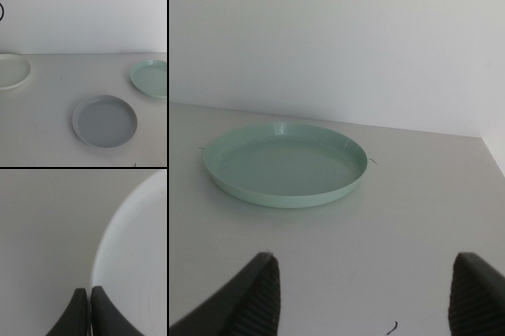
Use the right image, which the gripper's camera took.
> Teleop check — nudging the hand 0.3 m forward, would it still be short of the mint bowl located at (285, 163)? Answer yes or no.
yes
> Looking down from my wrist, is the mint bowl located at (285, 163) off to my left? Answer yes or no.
yes
